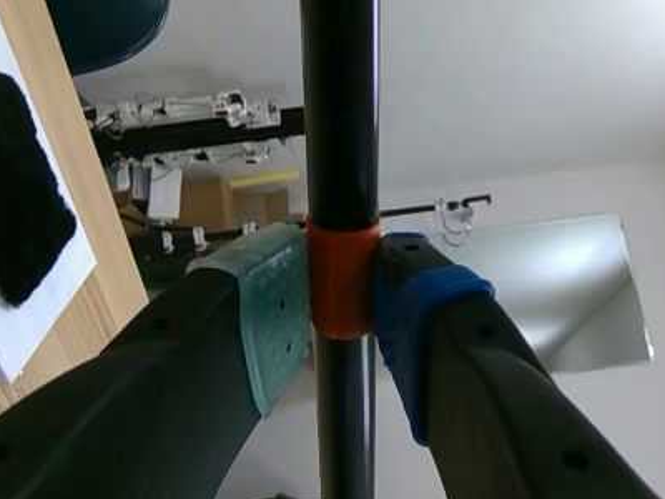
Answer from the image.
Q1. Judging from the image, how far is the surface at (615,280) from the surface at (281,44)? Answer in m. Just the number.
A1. 1.63

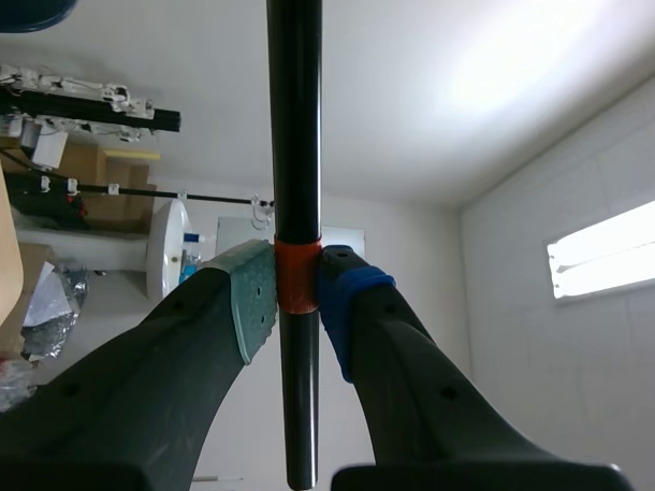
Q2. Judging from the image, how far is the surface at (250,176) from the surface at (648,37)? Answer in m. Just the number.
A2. 1.92

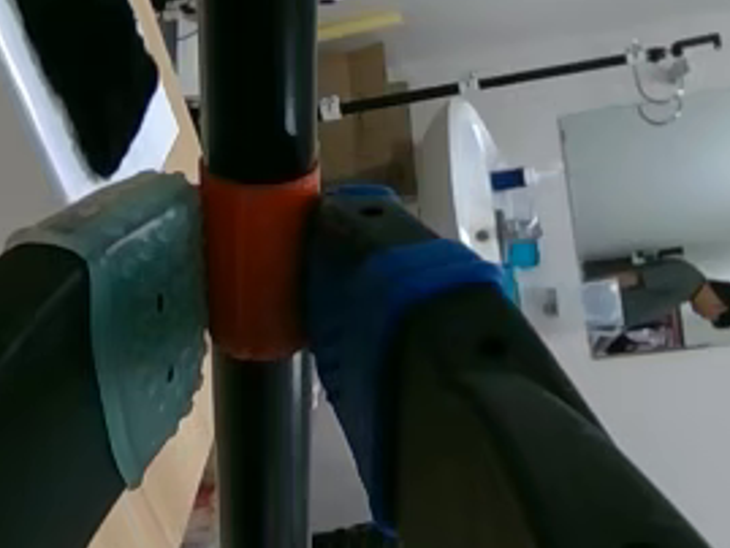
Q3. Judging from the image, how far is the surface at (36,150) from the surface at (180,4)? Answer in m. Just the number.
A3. 1.86

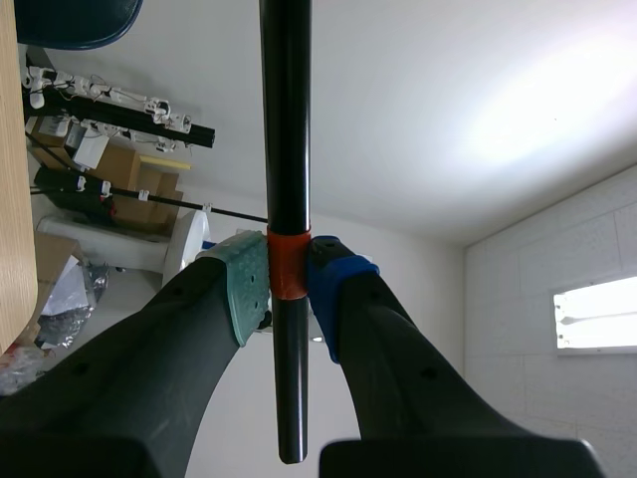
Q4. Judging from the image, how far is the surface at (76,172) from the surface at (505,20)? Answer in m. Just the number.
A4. 1.64

